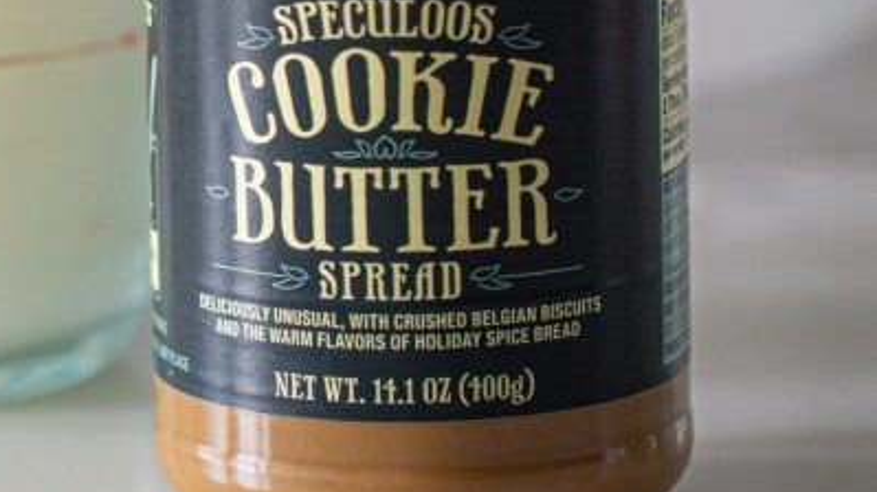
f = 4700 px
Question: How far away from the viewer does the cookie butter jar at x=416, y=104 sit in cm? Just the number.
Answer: 61

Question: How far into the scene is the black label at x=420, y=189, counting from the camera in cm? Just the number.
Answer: 61

